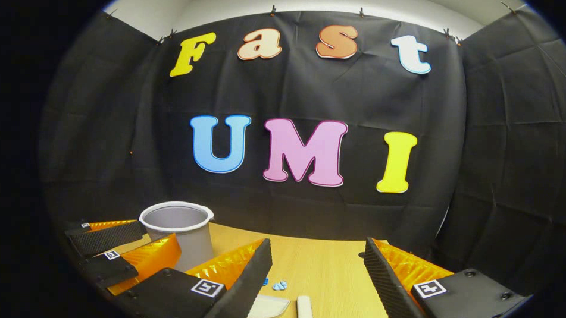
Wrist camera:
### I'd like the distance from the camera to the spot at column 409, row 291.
5.1 centimeters

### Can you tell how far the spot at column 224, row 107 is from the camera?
80.1 centimeters

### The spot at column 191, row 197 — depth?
89.3 centimeters

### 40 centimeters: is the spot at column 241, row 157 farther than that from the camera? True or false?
True

